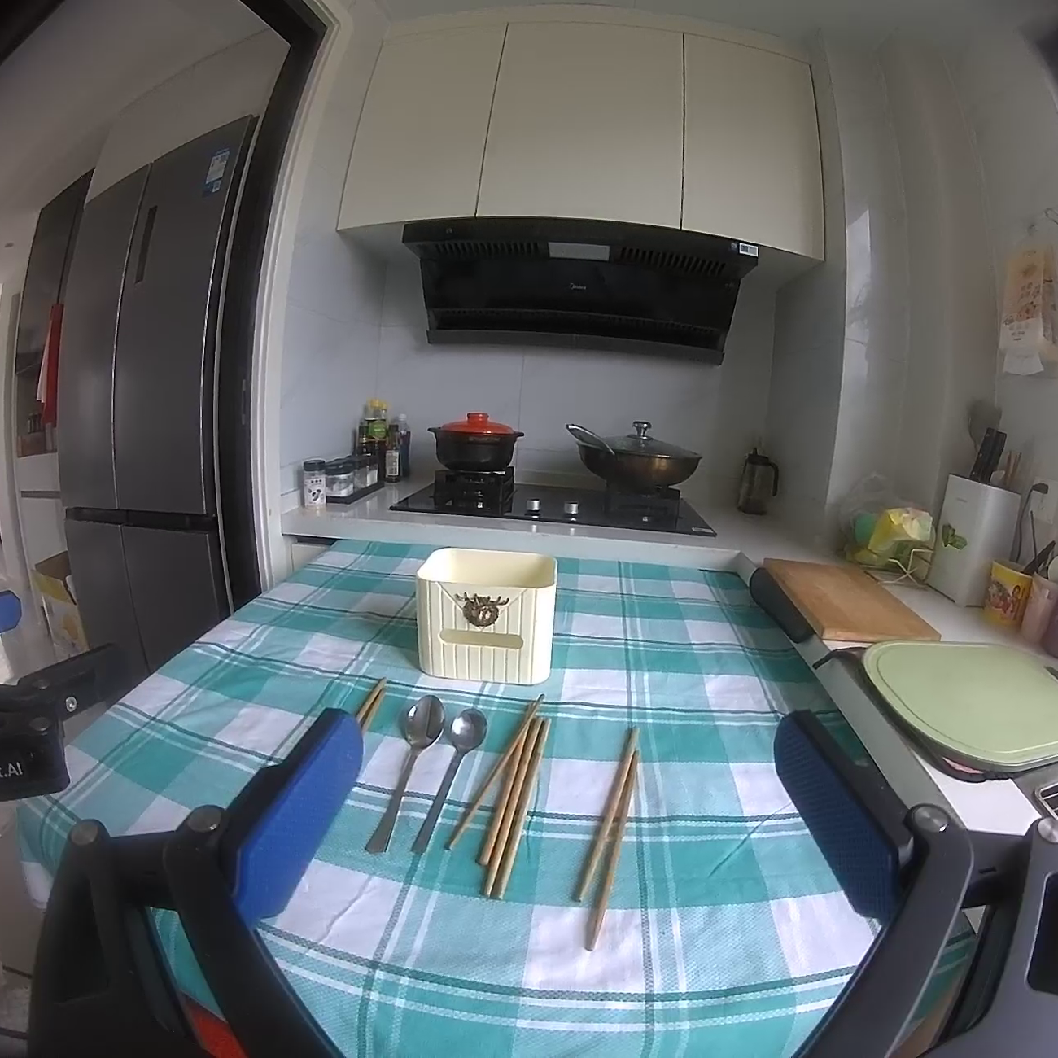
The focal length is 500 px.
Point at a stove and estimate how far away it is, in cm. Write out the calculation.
Pixel: (486, 494)
Endpoints: (427, 486), (693, 509)
Apparent size = sqrt((693 - 427)**2 + (509 - 486)**2) = 267 px
Real size ~ 71.2 cm
Depth = focal length * real size / apparent size = 500 * 71.2 / 267 = 133.3 cm
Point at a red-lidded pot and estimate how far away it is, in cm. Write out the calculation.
Pixel: (473, 442)
Endpoints: (436, 441), (515, 441)
Apparent size = 515 - 436 = 79 px
Real size ~ 20.4 cm
Depth = focal length * real size / apparent size = 500 * 20.4 / 79 = 129.1 cm
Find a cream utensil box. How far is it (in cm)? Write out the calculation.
Pixel: (486, 608)
Endpoints: (416, 611), (553, 620)
Apparent size = sqrt((553 - 416)**2 + (620 - 611)**2) = 137 px
Real size ~ 15.8 cm
Depth = focal length * real size / apparent size = 500 * 15.8 / 137 = 57.7 cm
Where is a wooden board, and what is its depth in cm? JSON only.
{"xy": [843, 604], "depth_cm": 69.1}
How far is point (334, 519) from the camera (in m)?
1.03
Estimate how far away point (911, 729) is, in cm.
39.1
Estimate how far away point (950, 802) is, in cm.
29.8
